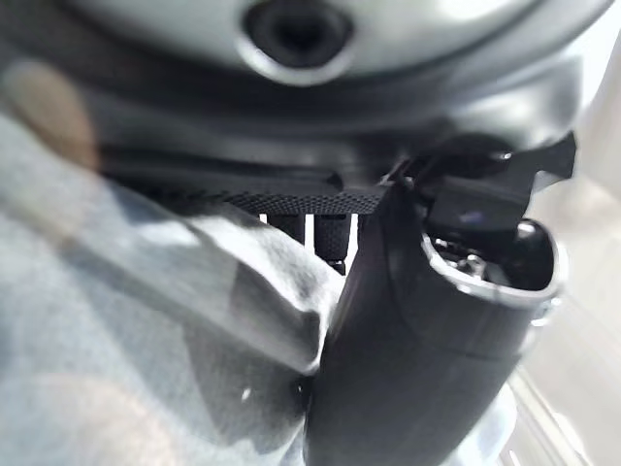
**how far pixel (97, 239) from pixel (177, 369)
Report lengths in m. Number only.**
0.037

**What depth does the camera see pixel (384, 150) at? Report lengths in m. Number only.**
0.062

**How far from pixel (396, 430) is pixel (403, 153)? Report lengths in m. Number only.**
0.068

**Distance from pixel (260, 144) to pixel (384, 150)? Report lengths in m. Number only.**
0.026

**how far away is pixel (260, 144) from the camera in this shot
Report lengths in m. Number only.**
0.061

**What distance is pixel (104, 250) from the camera at? Report lengths in m. Number only.**
0.067

